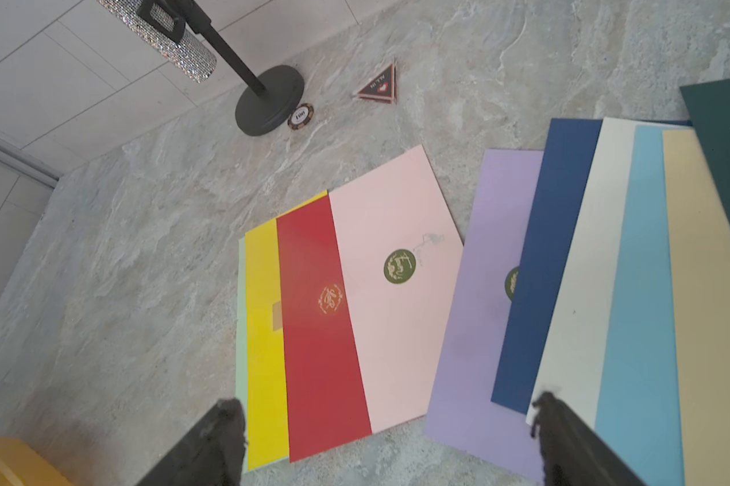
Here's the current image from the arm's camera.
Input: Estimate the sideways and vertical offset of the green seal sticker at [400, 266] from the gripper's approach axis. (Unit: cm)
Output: 1.0 cm to the right / 11.6 cm down
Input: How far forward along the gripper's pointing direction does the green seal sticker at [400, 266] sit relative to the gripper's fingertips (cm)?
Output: 21.3 cm
